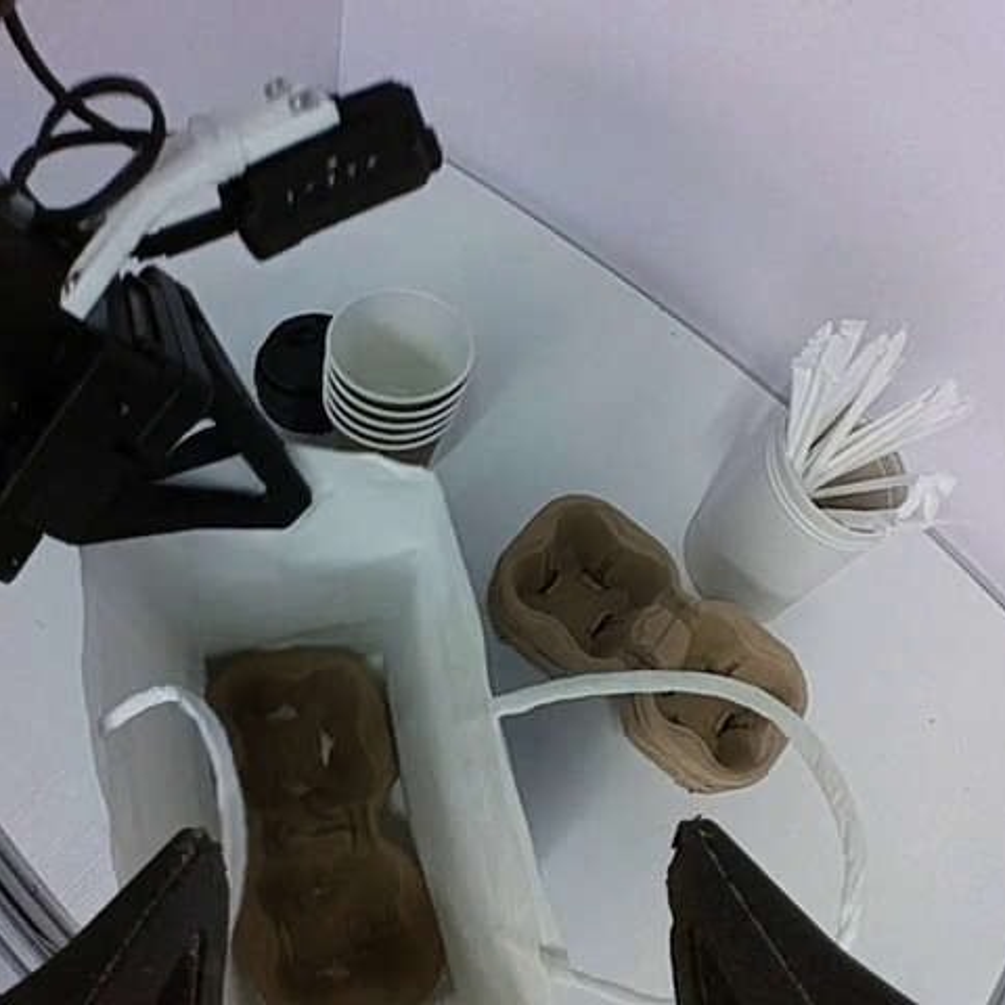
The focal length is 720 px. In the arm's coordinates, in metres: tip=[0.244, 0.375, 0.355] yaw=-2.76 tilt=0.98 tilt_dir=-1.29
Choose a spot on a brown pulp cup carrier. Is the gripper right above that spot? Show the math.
Brown pulp cup carrier: pixel (323, 828)
Going straight down, the gripper lands at: (376, 872)
Gap right in the picture ≈ -0.027 m
Gap up in the picture ≈ 0.023 m
Picture right, in the arm's axes = (cos(yaw), sin(yaw)) = (cos(-2.76), sin(-2.76)) = (-0.928, -0.372)
Picture up, in the arm's axes = (-sin(yaw), cos(yaw)) = (0.372, -0.928)
Move = gap right × picture right + gap up × picture up = -0.027 × (-0.928, -0.372) + 0.023 × (0.372, -0.928) = (0.034, -0.011) m
Target = tip + move = (0.244, 0.375) + (0.034, -0.011) = (0.278, 0.364) m
Length of the move = √(0.034² + (-0.011)²) = 0.036 m
Lined up (within 0.02 m)? 0.036 ≥ 0.02, so no
